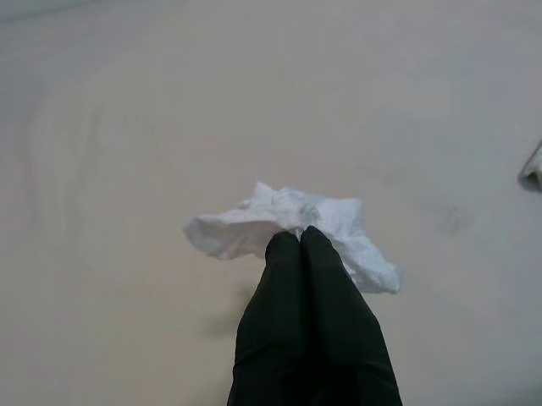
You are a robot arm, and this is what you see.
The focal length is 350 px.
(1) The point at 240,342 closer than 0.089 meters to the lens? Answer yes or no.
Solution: Yes.
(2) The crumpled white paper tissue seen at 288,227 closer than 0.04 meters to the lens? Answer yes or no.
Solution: No.
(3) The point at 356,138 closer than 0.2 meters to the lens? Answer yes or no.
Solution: No.
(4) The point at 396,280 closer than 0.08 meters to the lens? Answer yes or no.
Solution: No.
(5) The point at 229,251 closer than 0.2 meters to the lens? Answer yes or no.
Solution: Yes.
